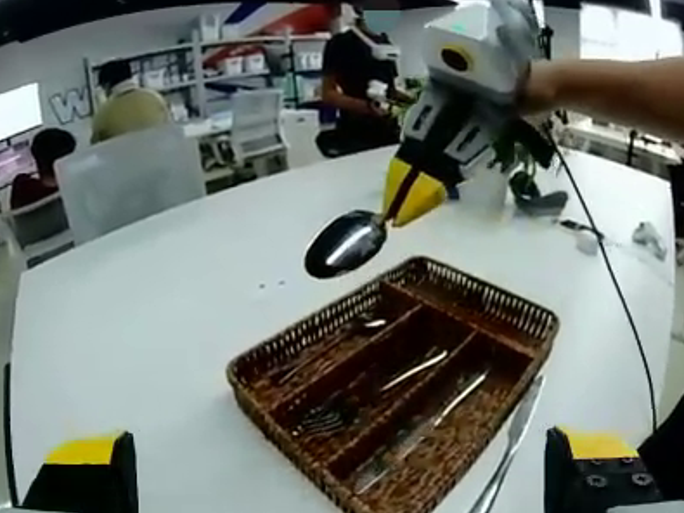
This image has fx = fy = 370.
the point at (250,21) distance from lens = 4.38 meters.
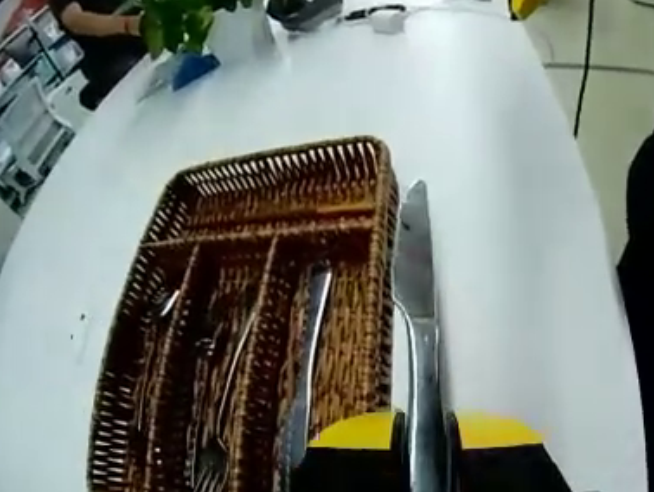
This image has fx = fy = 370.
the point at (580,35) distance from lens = 1.59 meters.
